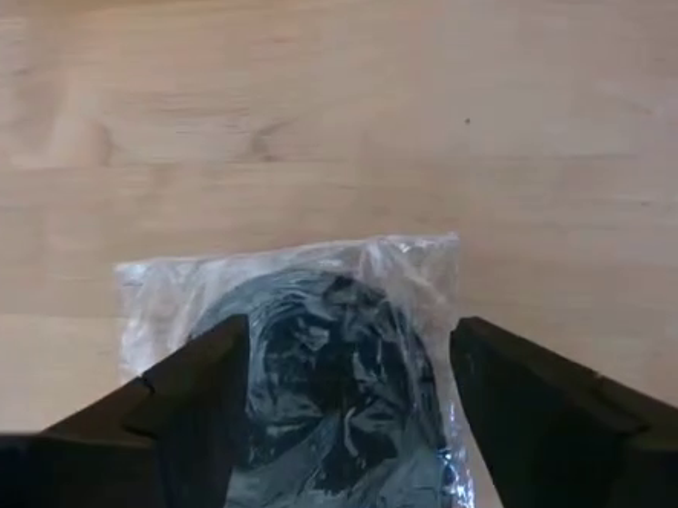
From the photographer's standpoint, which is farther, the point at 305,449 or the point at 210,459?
the point at 305,449

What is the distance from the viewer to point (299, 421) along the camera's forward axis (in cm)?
13.6

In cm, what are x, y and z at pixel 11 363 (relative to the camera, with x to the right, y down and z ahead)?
(-10.8, 3.6, 15.5)

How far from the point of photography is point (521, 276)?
13.3 centimetres

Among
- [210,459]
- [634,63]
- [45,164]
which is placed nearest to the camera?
[210,459]

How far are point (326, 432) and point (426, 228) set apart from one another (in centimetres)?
6.1

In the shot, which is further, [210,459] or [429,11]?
[429,11]

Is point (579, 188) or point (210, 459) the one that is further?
point (579, 188)

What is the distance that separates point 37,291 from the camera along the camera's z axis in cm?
15.1

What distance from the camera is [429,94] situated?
13.2 centimetres

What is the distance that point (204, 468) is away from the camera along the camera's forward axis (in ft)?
0.238

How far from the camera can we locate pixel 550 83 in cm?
12.8

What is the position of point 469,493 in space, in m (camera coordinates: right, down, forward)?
(0.035, 0.065, 0.137)

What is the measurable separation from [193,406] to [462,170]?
3.72 inches

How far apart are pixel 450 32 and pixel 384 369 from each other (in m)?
0.090

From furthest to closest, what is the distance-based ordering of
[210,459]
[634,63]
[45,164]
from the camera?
[45,164]
[634,63]
[210,459]

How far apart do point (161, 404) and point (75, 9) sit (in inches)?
5.25

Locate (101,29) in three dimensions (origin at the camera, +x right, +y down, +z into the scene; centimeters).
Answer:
(-7.1, -6.7, 14.1)

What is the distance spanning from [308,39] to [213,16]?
0.029 metres

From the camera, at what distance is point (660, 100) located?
12.6cm

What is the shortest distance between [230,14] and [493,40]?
0.071 metres

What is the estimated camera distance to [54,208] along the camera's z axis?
0.485 feet

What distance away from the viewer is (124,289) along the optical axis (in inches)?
5.80
